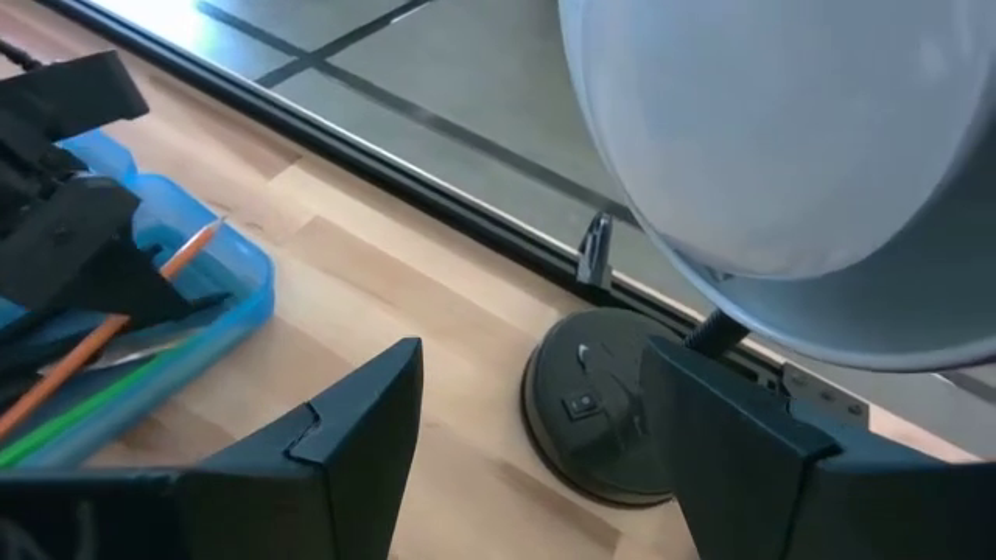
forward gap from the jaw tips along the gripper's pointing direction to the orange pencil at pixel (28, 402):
13 cm
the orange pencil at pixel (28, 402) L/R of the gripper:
Left
